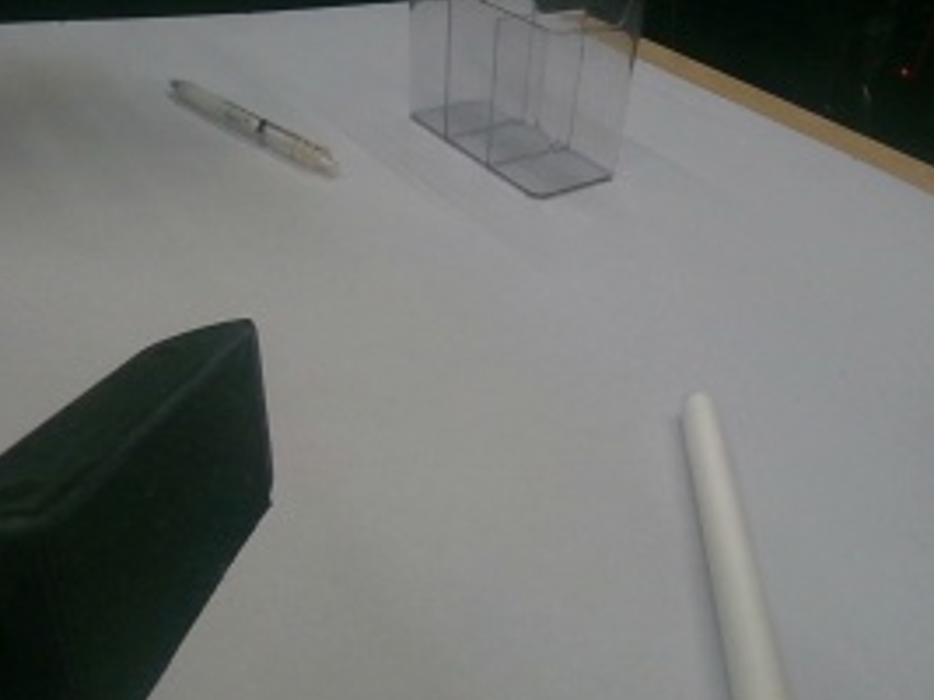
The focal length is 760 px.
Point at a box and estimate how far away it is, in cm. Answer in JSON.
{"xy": [526, 22], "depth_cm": 36.5}
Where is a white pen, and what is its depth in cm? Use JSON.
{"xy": [218, 110], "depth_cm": 42.5}
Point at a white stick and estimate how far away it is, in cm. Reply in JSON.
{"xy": [753, 670], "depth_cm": 18.4}
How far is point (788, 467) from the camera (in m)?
0.255
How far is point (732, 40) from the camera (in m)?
1.773
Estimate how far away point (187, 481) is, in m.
0.067
